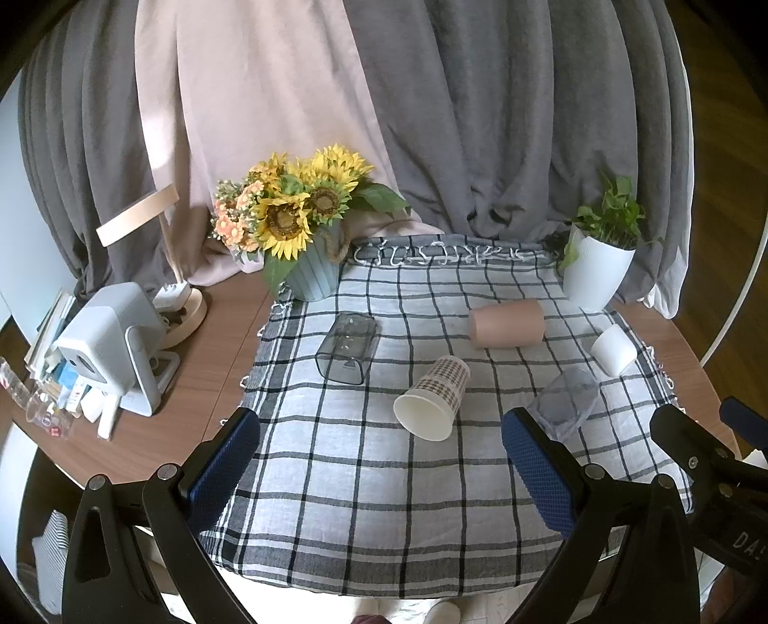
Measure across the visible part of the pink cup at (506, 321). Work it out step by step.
True span ~ 7.0 cm
Edge pixels: (505, 301), (509, 348)
Span in pixels = sqrt((509 - 505)**2 + (348 - 301)**2) = 47 px
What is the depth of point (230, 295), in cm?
61.3
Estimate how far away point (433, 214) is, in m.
0.654
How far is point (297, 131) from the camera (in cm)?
46.6
